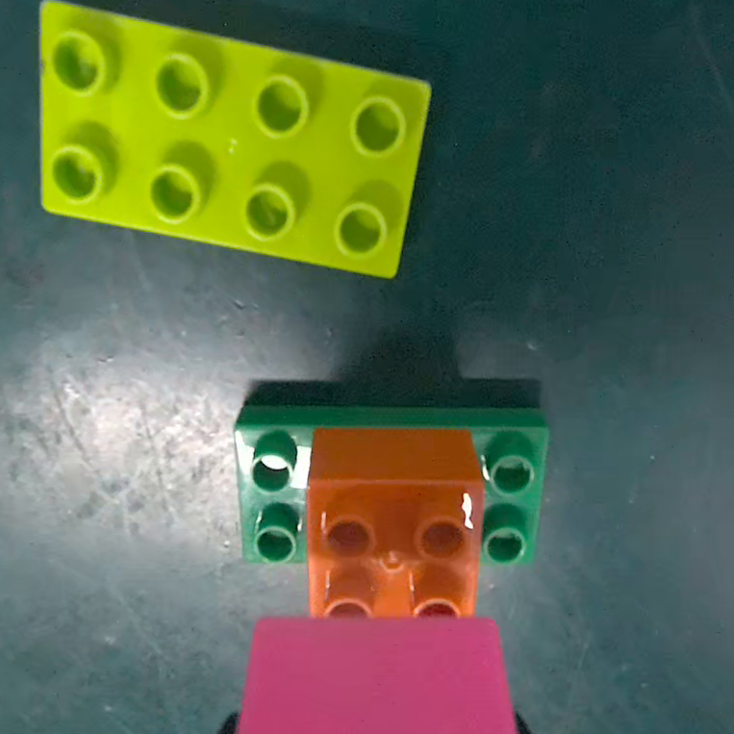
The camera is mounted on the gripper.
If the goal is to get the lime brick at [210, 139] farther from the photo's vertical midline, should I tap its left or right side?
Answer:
right
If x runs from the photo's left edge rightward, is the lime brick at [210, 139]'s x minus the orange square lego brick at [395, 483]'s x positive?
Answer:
no
